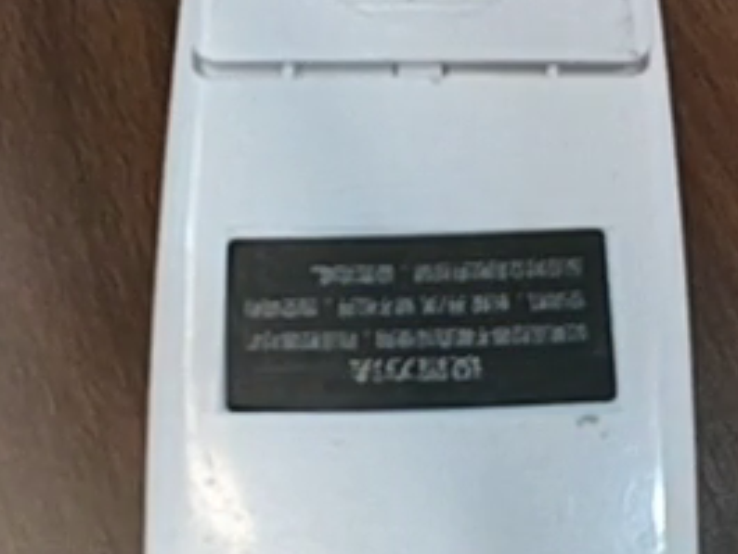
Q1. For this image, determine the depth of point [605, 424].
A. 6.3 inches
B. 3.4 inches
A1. B

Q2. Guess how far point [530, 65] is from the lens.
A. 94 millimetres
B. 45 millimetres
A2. A

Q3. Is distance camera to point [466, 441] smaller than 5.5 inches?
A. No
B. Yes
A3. B

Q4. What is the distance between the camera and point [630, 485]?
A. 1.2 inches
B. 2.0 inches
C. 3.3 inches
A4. C

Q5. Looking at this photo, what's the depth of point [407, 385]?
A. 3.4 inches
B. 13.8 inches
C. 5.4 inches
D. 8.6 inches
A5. A

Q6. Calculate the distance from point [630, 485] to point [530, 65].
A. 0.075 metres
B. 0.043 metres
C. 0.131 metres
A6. B

